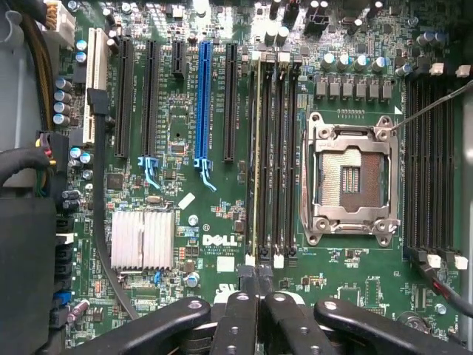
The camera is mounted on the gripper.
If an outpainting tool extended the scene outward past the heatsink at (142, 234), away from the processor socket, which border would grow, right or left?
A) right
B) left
B
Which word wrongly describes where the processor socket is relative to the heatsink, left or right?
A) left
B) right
A
